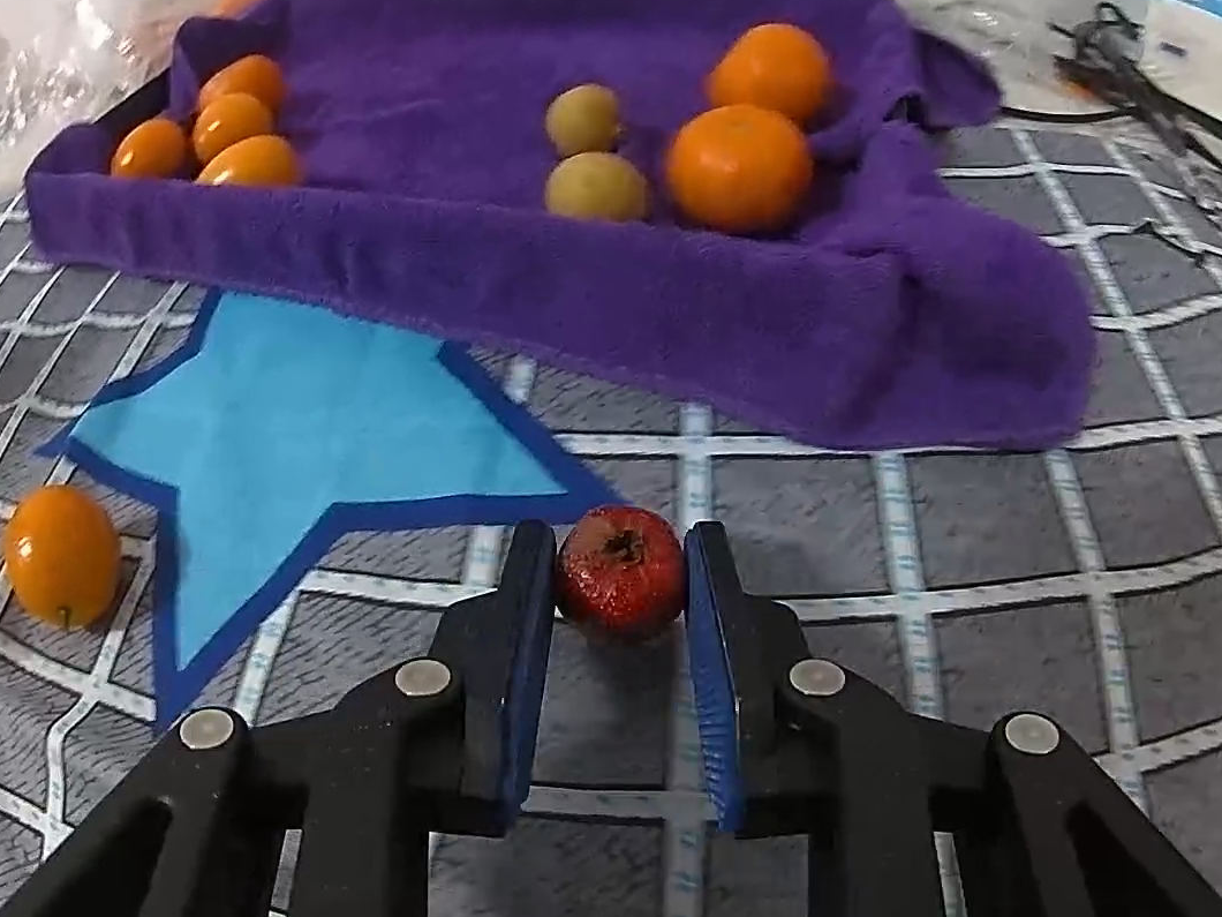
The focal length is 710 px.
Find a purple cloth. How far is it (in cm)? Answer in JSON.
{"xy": [903, 318], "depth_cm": 13.9}
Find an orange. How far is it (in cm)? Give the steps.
Position in the image: (736, 172)
Edges: (669, 147), (806, 189)
Size in pixels = √((806 − 669)² + (189 − 147)²) = 143 px
Physical size ≈ 4.0 cm
Depth = focal length × physical size ÷ size in pixels = 710 × 4.0 ÷ 143 = 19.9 cm
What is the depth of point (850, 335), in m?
0.140
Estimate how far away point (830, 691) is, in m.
0.073
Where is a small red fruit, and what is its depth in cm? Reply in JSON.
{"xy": [620, 584], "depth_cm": 10.7}
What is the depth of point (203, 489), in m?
0.152
